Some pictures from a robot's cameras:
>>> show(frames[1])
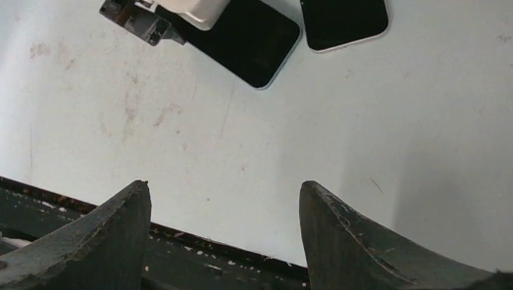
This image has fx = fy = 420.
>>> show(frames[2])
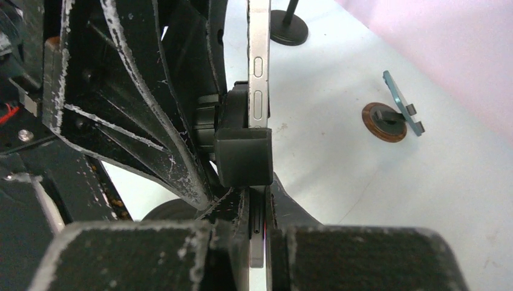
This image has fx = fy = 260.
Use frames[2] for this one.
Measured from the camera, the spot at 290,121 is 45.4 cm away.
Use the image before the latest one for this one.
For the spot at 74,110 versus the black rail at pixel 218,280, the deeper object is the spot at 74,110.
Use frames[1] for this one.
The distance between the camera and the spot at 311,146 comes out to 37.3 cm.
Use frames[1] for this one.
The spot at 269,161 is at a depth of 38.5 cm.
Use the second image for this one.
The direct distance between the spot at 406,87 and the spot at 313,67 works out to 22.9 cm.
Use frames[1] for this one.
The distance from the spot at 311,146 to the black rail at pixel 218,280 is 14.7 cm.
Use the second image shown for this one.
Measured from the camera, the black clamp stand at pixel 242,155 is 9.9 cm away.
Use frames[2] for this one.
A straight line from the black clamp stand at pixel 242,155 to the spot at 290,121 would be 36.4 cm long.
